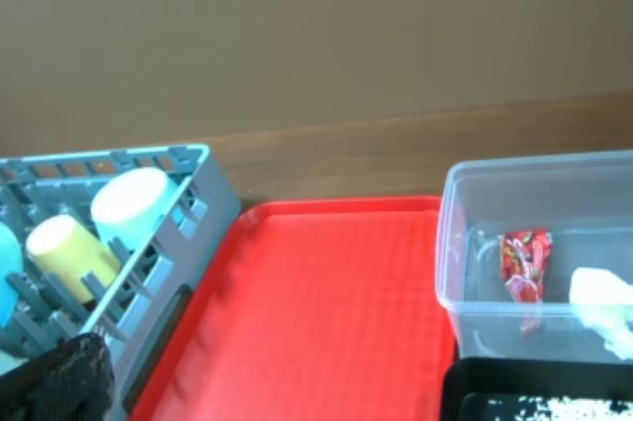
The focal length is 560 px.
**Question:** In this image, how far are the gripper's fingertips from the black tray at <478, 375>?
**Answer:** 413mm

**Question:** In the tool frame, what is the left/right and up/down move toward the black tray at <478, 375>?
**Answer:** right: 85mm, down: 292mm

